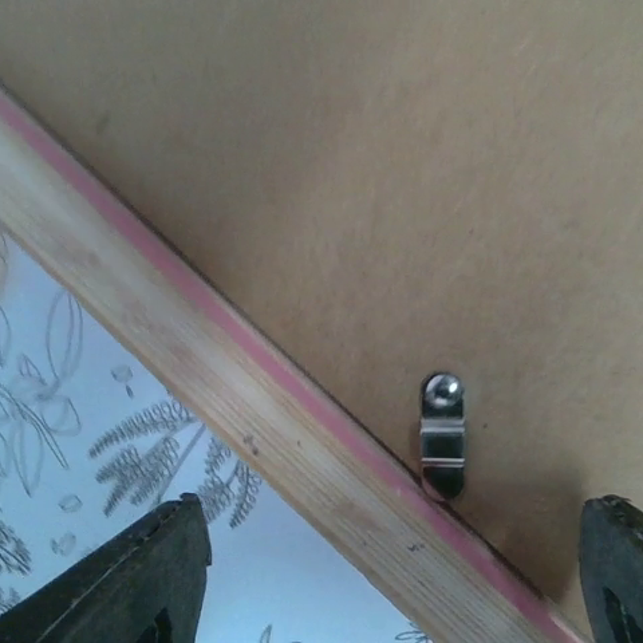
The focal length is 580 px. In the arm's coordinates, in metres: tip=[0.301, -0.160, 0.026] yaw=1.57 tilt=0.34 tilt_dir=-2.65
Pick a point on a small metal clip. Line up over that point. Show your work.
Small metal clip: pixel (442, 389)
Spot straight below the gripper: (393, 524)
Offset right in the picture ≈ 0.008 m
Offset up in the picture ≈ 0.021 m
Picture right, in the arm's axes = (cos(yaw), sin(yaw)) = (cos(1.57), sin(1.57)) = (0.001, 1.000)
Picture up, in the arm's axes = (-sin(yaw), cos(yaw)) = (-1.000, 0.001)
Move = offset right · picture right + offset up · picture up = 0.008 · (0.001, 1.000) + 0.021 · (-1.000, 0.001) = (-0.021, 0.008) m
Goal = tip + move = (0.301, -0.160) + (-0.021, 0.008) = (0.280, -0.152) m
Length of the move = √((-0.021)² + 0.008²) = 0.022 m
Already lined up (within 0.02 m)? 0.022 ≥ 0.02, so no
